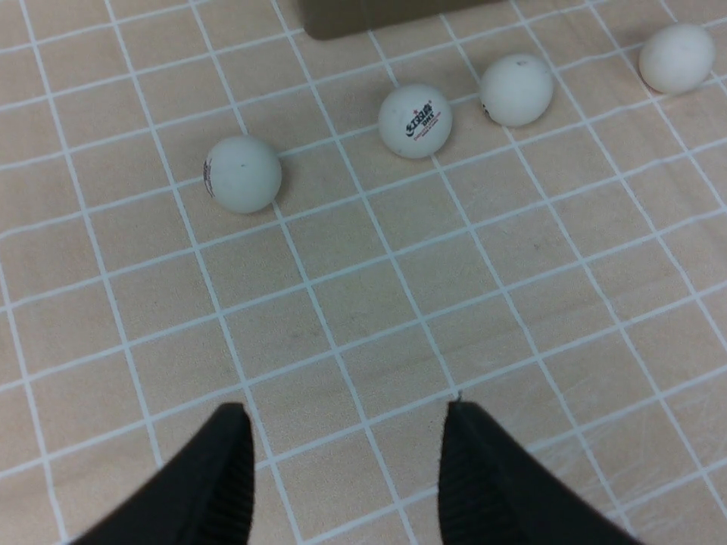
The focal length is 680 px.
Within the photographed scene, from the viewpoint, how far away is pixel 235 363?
335mm

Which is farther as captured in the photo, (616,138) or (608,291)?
(616,138)

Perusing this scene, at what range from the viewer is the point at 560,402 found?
344mm

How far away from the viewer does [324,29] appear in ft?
1.329

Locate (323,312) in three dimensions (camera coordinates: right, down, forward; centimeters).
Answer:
(-2.0, 2.1, 35.0)

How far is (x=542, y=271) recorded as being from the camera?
37.2 cm

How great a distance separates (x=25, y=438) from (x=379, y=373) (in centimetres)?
16.9

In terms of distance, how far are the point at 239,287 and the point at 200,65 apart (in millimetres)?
144

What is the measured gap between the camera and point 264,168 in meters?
0.340

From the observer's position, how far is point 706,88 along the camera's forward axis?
17.03 inches

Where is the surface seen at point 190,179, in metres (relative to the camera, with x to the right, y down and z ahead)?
(-0.095, -0.051, 0.373)

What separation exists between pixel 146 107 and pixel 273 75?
76mm

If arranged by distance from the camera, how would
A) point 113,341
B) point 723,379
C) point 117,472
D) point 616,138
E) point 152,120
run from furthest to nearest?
point 616,138, point 152,120, point 723,379, point 113,341, point 117,472

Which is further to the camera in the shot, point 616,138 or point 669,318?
point 616,138

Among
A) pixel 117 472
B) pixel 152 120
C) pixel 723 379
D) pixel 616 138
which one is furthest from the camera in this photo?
pixel 616 138

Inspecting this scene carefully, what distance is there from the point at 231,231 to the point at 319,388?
9.8 cm

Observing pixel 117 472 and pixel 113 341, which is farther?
pixel 113 341

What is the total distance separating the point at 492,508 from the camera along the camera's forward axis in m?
0.088

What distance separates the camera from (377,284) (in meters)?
0.359

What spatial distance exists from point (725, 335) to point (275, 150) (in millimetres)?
260

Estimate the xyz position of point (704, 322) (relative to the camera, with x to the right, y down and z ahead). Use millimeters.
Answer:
(179, 26, 369)

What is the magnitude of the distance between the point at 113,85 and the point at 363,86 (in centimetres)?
14.5

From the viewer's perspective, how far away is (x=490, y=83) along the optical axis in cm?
38.3
